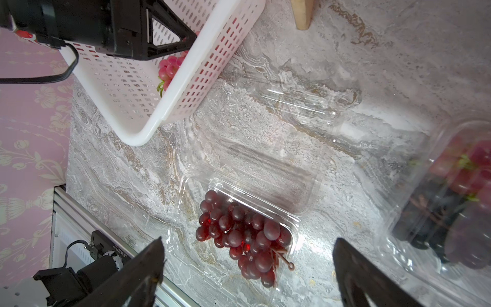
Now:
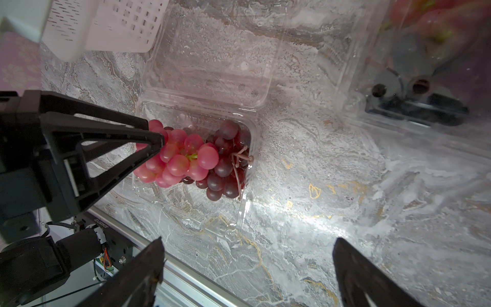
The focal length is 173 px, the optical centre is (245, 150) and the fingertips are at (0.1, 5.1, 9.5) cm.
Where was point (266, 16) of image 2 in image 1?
[309, 117]
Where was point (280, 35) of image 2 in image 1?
[321, 138]
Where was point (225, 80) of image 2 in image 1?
[262, 159]
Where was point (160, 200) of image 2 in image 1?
[183, 245]
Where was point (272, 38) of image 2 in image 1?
[313, 137]
